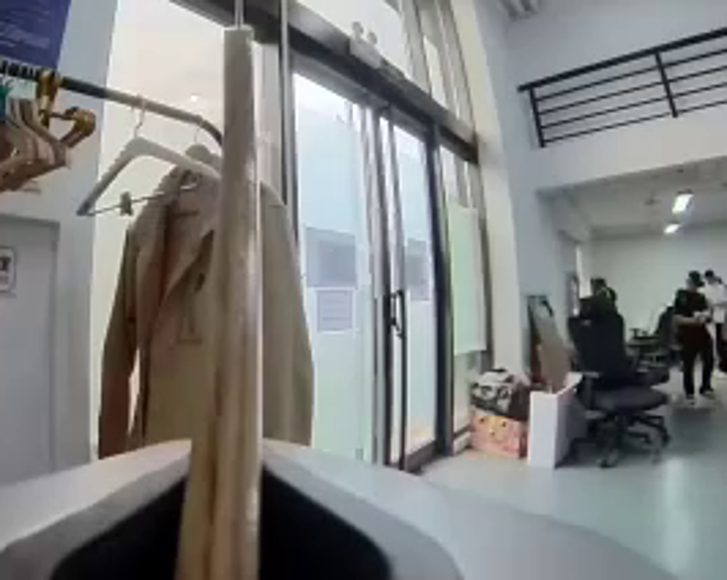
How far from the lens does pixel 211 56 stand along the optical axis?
1656mm

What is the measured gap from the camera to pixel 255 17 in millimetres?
1764

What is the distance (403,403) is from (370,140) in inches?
62.86

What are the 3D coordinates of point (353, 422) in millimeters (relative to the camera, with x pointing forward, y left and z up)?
(2300, 34, -728)

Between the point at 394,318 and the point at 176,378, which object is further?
the point at 394,318

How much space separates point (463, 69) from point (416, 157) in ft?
5.42

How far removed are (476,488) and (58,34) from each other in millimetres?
2854

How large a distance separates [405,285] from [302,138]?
3.585 feet

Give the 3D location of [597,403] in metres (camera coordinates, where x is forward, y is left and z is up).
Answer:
(2.948, -1.676, -0.805)

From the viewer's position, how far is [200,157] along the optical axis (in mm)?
737

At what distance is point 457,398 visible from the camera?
3243mm

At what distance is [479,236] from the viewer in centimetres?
379.6

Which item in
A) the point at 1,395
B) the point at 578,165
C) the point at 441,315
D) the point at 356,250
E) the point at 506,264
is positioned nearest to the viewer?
the point at 1,395

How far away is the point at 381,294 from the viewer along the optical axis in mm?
2464

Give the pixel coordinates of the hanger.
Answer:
(230, 332)

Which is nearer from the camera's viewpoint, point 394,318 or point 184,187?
point 184,187

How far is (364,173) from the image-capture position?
2.48 meters

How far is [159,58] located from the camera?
1.42 m
